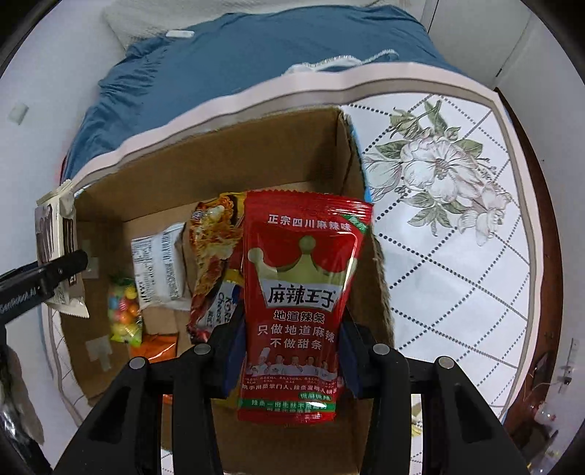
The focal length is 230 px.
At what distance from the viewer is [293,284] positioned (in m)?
0.095

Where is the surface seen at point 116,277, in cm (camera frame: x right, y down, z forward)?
(-26.3, 4.7, 26.1)

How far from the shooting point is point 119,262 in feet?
0.878

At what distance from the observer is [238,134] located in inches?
5.33

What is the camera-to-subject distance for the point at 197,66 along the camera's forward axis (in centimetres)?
59.2

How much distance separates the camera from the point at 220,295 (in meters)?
0.197

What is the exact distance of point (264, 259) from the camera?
9.5 centimetres

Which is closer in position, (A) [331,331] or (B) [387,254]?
(A) [331,331]

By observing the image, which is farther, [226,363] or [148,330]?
[148,330]

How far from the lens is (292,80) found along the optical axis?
0.209 metres

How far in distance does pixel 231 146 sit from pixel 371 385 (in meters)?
0.162

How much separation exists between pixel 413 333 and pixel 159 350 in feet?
0.961

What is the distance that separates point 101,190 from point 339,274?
230 mm

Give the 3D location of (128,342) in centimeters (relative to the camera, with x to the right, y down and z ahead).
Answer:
(-23.2, 13.7, 23.7)

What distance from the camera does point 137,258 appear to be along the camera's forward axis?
23.3cm

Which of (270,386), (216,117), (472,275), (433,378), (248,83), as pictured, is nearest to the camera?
(433,378)

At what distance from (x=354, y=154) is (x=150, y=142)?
0.944 feet
